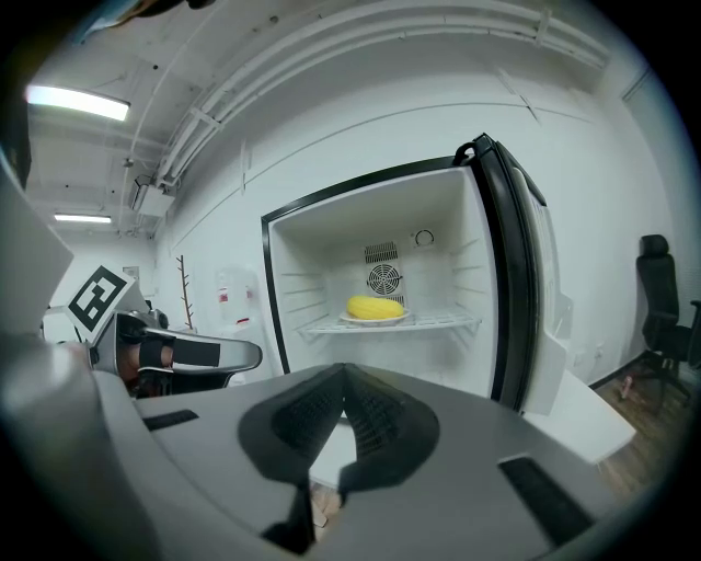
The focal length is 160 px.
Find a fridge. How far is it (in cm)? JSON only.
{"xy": [451, 238], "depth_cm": 32.3}
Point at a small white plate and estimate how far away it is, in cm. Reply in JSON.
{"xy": [395, 320], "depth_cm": 28.0}
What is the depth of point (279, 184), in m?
1.16
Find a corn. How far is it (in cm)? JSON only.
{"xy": [362, 307], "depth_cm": 33.8}
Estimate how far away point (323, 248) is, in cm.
50.2
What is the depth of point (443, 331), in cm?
39.4
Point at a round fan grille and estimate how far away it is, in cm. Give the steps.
Location: (383, 279)
Opposite edges: (368, 279), (399, 279)
Size in the image = 399 - 368 = 31 px
True size ≈ 8.4 cm
Distance = focal length · true size / size in the image = 160 · 8.4 / 31 = 43.4 cm
